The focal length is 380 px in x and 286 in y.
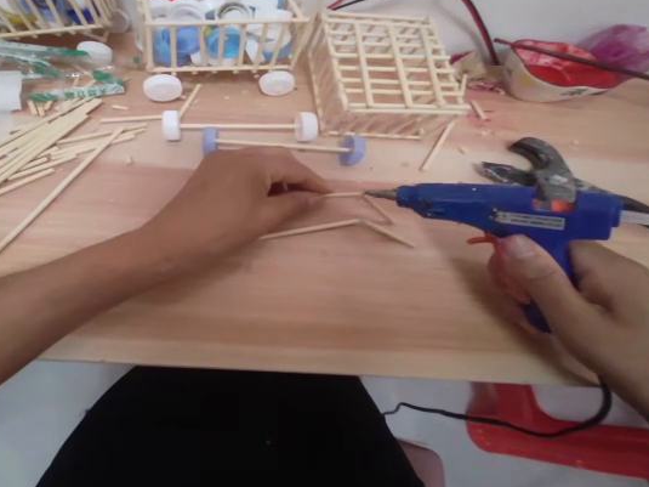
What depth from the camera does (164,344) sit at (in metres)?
0.224

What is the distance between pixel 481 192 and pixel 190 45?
0.826 ft

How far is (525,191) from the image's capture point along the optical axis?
234mm

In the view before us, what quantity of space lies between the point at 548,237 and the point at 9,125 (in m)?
0.378

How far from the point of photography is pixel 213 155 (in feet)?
0.702

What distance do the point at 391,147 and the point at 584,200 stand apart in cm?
16.0

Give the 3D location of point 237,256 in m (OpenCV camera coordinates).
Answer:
(-0.058, 0.012, 0.262)

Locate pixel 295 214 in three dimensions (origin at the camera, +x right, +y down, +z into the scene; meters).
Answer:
(-0.020, -0.025, 0.261)

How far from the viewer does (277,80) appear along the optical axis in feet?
1.024

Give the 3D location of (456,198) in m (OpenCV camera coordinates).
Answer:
(0.074, -0.036, 0.240)

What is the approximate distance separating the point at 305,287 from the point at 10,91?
30.2 cm

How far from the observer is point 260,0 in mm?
265

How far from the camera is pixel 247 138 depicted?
307 mm

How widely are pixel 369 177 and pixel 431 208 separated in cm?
8.6

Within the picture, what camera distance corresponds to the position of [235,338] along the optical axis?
9.32 inches

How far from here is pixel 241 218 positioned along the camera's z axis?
207 mm

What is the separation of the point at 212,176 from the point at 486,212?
15.5cm

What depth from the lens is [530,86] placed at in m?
0.393
